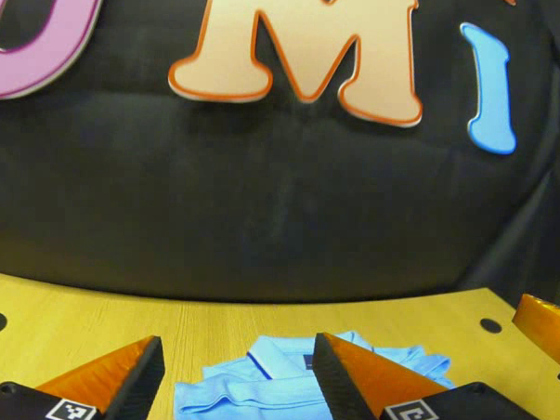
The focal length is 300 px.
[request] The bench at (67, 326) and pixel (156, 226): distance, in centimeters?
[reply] 19.4
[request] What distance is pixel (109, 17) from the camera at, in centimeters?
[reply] 22.4
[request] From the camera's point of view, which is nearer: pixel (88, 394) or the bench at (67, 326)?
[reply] pixel (88, 394)
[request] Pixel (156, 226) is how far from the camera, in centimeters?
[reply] 33.4
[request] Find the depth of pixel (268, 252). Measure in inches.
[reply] 15.0
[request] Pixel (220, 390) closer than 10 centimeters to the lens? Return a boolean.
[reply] False
